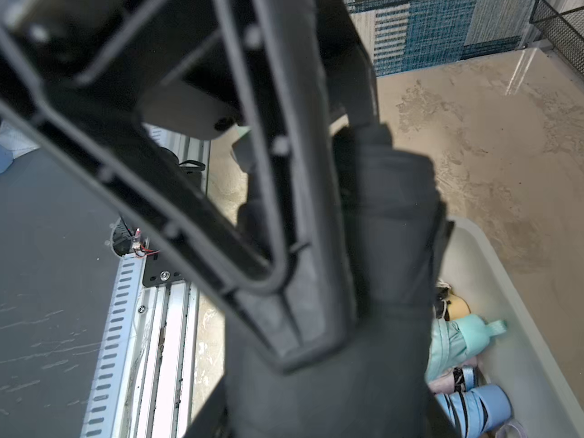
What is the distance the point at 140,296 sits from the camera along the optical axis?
481 mm

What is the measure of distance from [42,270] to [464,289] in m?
0.620

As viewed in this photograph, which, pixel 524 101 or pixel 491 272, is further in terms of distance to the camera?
pixel 524 101

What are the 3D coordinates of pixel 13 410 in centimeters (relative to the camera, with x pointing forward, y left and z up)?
(43.8, 34.8, -22.2)

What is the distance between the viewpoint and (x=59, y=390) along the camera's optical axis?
1.443ft

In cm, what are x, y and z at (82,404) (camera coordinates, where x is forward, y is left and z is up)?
(42.5, 25.9, -21.4)

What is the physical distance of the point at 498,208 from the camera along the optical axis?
17.13 inches

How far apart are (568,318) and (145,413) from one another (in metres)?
0.527

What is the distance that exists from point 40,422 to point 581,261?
0.719 meters

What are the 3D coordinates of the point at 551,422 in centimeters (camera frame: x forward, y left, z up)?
(23.6, -20.8, -15.1)

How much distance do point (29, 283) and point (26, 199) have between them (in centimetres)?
18.0

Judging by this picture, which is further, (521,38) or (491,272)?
(521,38)

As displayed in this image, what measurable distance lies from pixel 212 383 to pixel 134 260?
48.5 cm

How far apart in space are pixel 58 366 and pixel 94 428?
102 millimetres

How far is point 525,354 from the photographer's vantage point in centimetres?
25.0

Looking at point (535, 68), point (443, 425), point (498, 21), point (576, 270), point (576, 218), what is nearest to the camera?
point (443, 425)

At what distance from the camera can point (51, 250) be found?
55.1 cm

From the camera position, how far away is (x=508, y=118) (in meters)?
0.511

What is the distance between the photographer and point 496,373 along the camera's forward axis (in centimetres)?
28.3

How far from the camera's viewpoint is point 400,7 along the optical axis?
1.867ft

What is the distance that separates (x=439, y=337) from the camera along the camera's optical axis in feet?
0.874

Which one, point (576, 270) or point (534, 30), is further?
point (534, 30)

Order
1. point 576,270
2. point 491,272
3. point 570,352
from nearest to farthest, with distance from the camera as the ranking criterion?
point 491,272
point 570,352
point 576,270
